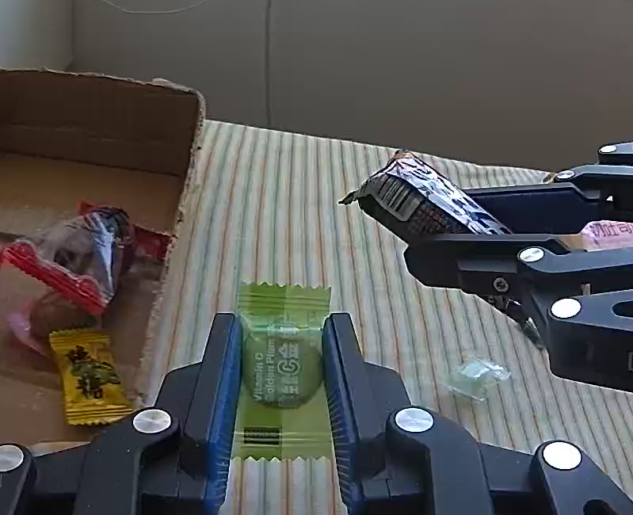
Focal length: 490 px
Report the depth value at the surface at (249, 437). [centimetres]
11.2
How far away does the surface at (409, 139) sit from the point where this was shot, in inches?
29.7
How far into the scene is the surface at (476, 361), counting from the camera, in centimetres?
25.3
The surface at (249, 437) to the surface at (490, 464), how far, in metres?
0.059
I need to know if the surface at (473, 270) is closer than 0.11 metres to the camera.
no
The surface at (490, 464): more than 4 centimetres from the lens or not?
yes
